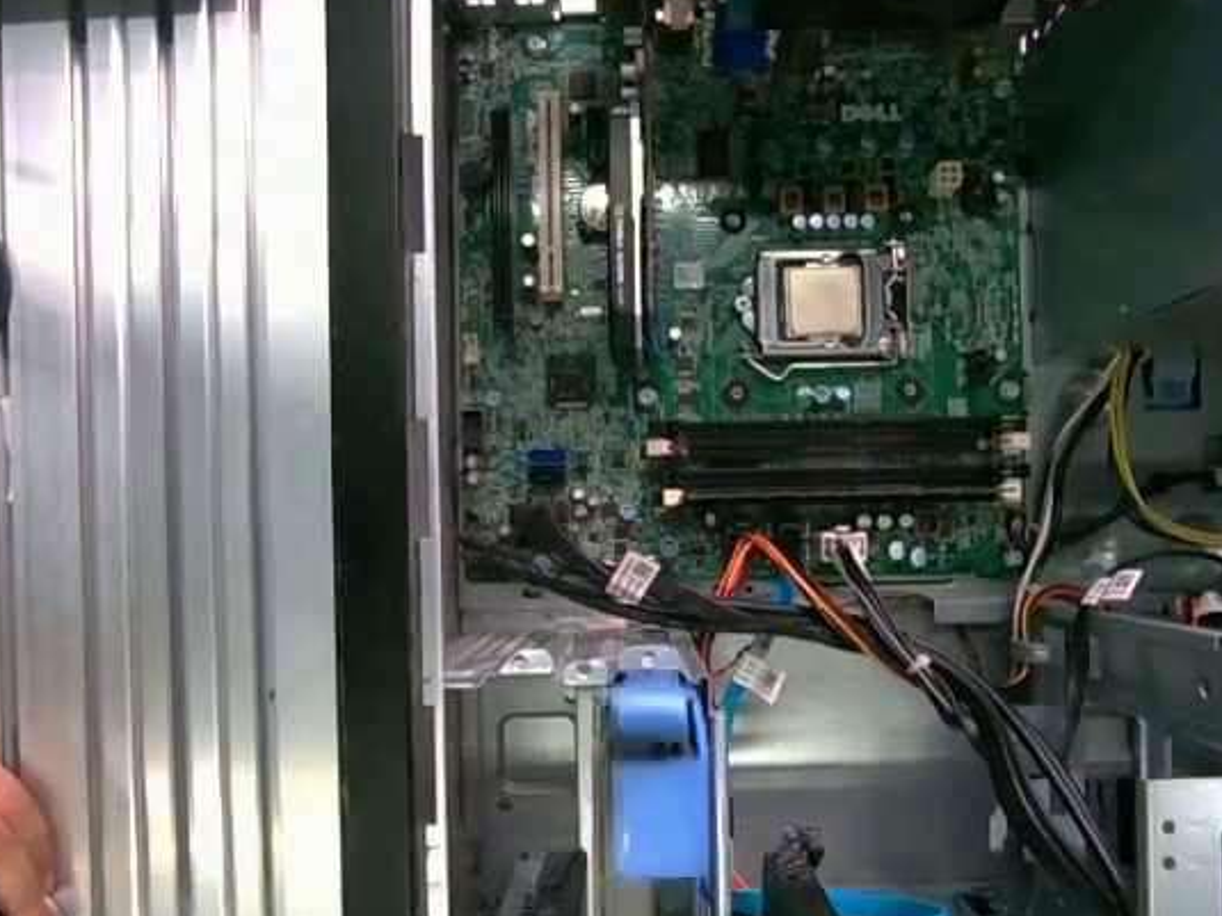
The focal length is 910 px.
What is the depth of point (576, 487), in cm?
38.7
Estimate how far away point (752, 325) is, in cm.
38.9
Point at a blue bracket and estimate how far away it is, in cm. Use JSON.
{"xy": [656, 711], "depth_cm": 23.4}
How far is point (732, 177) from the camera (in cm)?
39.0
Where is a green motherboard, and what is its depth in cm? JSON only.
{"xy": [848, 158], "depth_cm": 39.0}
